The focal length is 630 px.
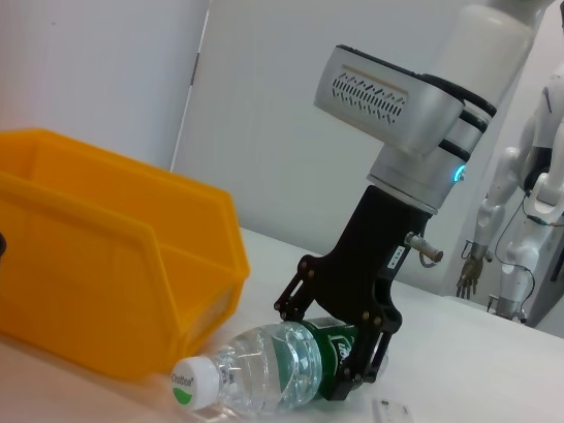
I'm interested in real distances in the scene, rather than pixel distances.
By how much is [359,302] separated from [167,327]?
5.55 inches

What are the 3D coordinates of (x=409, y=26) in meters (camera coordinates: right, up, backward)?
(0.157, 0.229, -0.783)

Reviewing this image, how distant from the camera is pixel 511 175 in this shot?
7.459 ft

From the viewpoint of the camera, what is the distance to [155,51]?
29.07 inches

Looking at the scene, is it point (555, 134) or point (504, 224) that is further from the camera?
point (504, 224)

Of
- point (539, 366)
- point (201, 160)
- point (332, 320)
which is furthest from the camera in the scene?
point (201, 160)

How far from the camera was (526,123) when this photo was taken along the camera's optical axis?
2.165m

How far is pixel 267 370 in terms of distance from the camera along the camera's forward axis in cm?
43.6

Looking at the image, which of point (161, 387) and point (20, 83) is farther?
point (20, 83)

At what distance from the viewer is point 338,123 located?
835 mm

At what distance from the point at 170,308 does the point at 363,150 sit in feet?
1.592

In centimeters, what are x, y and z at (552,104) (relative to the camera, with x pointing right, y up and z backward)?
(83.1, 32.8, -195.1)

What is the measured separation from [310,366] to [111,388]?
140 millimetres

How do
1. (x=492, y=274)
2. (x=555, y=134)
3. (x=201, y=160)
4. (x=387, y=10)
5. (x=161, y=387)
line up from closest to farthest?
(x=161, y=387)
(x=387, y=10)
(x=201, y=160)
(x=555, y=134)
(x=492, y=274)

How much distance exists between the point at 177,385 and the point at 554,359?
0.478 meters

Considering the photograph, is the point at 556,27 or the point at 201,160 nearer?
the point at 201,160

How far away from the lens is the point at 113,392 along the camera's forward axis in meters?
0.430

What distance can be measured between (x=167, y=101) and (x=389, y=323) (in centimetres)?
49.0

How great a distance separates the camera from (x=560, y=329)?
2.003m

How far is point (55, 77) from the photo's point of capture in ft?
1.857

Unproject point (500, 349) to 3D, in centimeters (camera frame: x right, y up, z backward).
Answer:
(23.8, -15.0, -68.9)

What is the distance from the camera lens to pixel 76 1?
559 mm

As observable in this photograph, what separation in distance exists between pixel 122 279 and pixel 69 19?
0.889 ft
